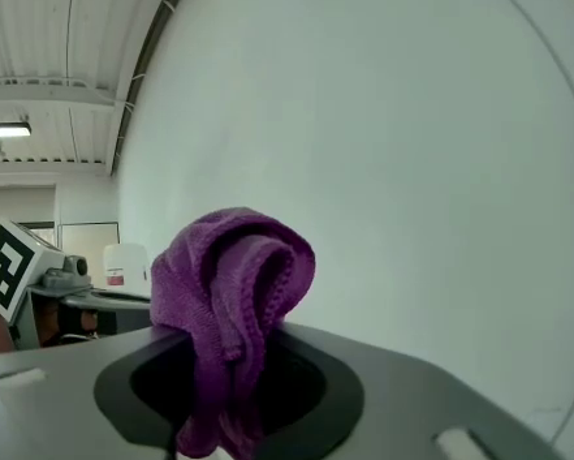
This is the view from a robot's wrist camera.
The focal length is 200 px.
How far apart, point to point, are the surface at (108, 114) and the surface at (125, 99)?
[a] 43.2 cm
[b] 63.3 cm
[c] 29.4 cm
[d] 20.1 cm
b
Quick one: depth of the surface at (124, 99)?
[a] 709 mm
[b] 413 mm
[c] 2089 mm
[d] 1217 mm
d
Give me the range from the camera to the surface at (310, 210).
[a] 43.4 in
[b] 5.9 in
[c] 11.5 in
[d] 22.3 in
c
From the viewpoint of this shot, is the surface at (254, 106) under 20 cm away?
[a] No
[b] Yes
a
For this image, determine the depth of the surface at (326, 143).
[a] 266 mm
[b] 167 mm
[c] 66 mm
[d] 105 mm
a
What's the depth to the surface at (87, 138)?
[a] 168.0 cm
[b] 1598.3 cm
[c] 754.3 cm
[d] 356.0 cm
a
